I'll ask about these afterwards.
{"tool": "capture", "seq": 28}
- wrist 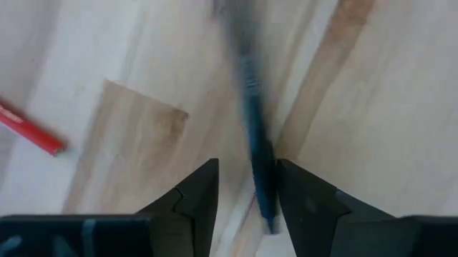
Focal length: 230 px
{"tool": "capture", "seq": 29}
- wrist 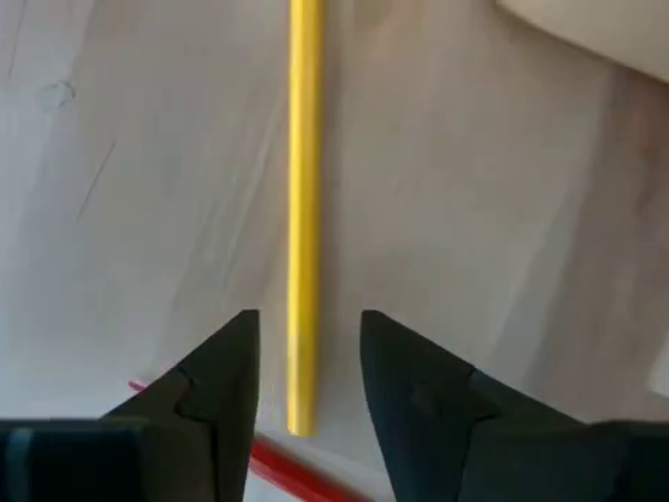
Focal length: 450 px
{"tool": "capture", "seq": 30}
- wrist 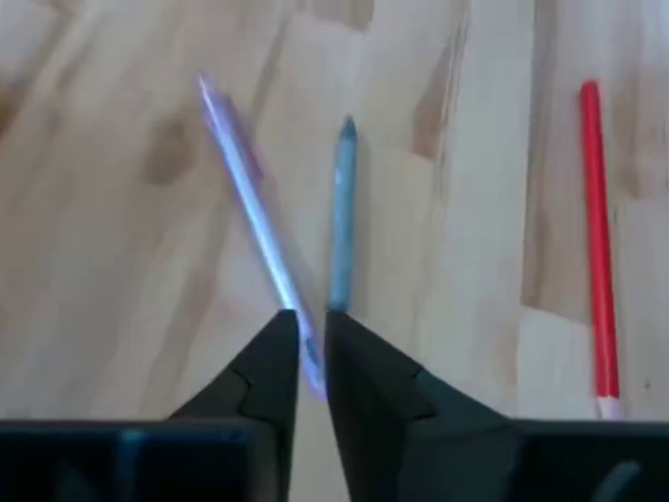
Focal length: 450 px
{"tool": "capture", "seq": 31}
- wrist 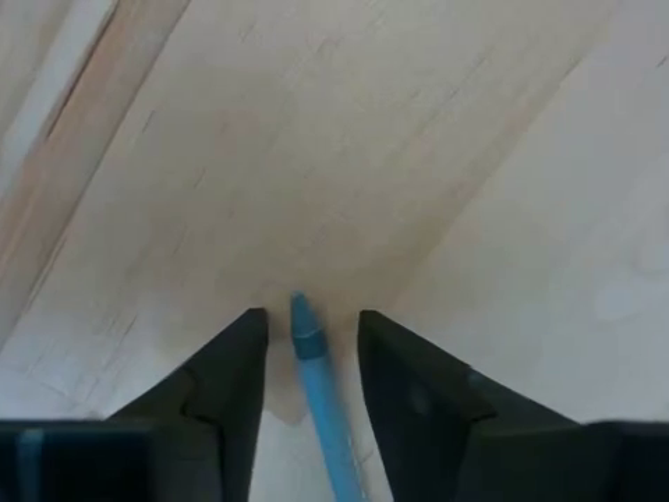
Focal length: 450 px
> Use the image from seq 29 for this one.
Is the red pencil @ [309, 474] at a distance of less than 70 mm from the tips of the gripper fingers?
Yep
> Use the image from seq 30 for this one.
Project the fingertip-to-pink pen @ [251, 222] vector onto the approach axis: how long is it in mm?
74 mm
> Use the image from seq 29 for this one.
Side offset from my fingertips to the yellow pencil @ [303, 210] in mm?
3 mm to the left
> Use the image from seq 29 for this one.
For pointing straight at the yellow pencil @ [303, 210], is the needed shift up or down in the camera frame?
Up
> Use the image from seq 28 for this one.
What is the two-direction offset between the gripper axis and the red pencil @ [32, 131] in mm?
105 mm to the left and 17 mm up
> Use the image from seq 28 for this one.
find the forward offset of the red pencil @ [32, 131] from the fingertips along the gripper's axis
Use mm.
6 mm
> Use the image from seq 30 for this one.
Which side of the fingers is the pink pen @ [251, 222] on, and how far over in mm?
20 mm to the left
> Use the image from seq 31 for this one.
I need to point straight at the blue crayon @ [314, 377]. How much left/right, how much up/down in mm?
1 mm to the left and 9 mm down
